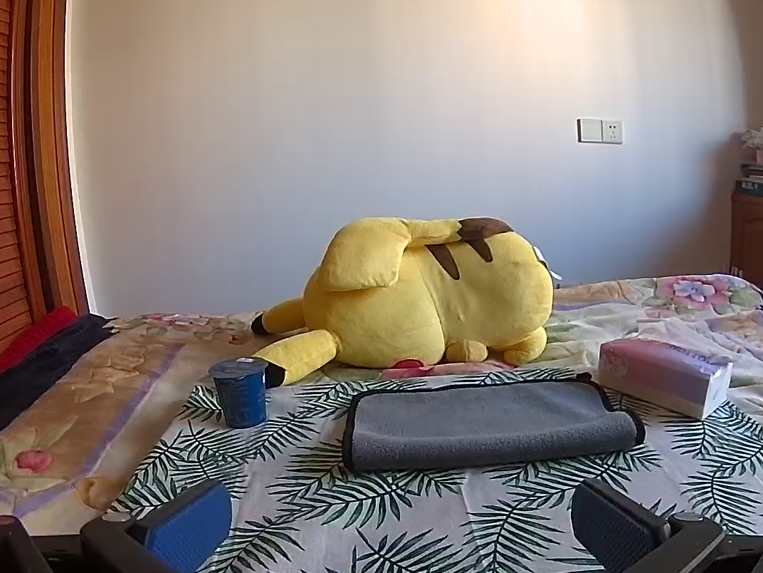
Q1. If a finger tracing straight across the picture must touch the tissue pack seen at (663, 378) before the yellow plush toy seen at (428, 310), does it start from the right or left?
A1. Right

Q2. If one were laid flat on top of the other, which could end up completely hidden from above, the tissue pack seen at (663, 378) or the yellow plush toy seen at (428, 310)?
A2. The tissue pack

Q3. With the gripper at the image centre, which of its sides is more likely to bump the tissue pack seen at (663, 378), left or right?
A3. Right

